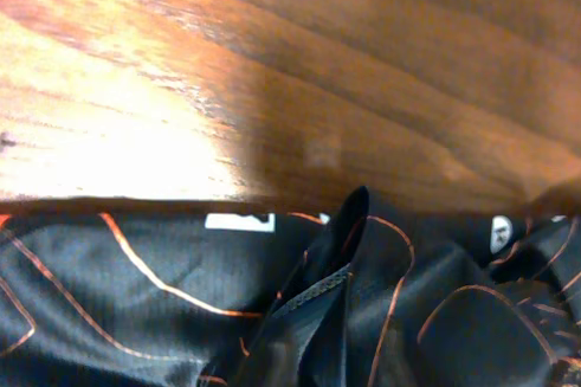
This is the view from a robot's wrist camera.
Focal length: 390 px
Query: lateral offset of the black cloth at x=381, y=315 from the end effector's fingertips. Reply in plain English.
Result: 1.3 cm to the right to line up with the black cloth.
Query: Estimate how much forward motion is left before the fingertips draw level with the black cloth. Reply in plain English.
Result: That'd be 1.6 cm.
